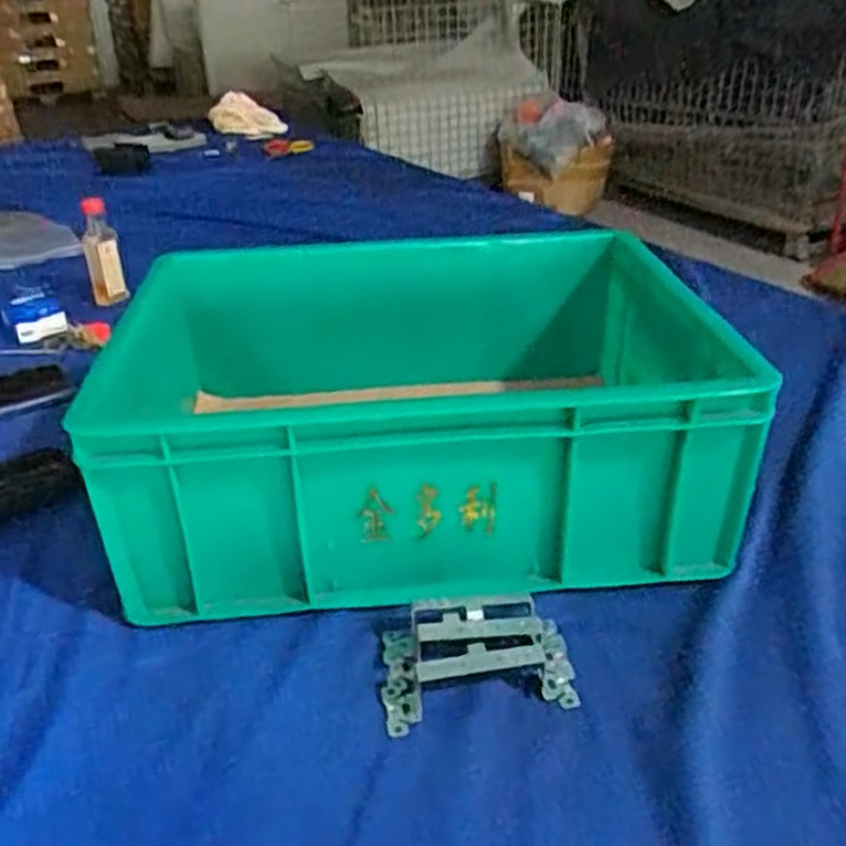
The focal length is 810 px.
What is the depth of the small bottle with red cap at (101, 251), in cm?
97.1
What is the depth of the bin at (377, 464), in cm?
60.6
